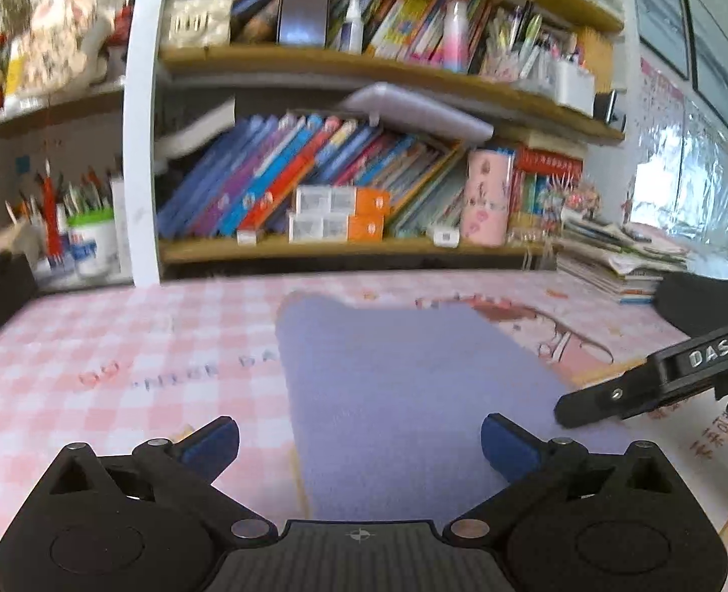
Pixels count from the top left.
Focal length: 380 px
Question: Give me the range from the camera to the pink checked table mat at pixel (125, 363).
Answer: Maybe 27.6 cm.

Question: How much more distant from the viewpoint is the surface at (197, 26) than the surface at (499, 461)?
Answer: The surface at (197, 26) sits 26.0 cm further back.

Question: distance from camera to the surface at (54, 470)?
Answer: Around 6.2 cm.

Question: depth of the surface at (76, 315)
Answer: 35.7 cm, roughly.

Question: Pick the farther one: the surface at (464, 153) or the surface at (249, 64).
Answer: It would be the surface at (464, 153).

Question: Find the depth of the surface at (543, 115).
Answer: That's 63.1 cm.

